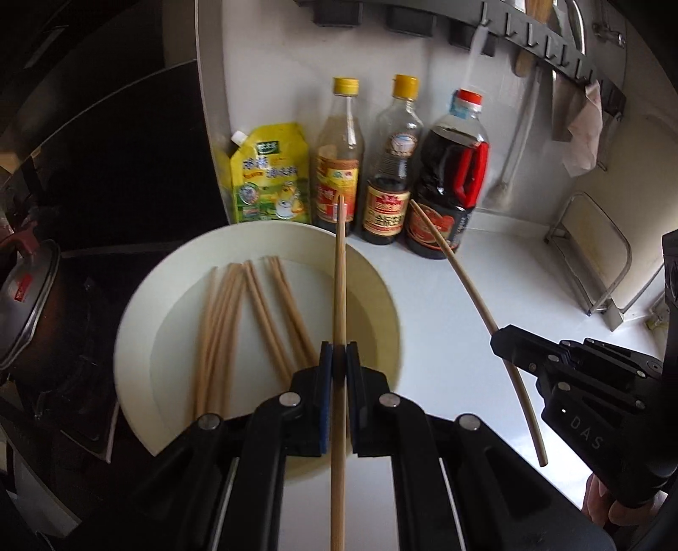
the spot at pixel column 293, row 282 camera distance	0.32 metres
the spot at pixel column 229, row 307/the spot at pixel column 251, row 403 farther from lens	the spot at pixel column 229, row 307
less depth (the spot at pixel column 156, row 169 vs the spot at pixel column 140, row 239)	the spot at pixel column 156, row 169
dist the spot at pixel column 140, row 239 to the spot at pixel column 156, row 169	0.16 metres
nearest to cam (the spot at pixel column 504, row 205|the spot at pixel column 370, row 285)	the spot at pixel column 370, row 285
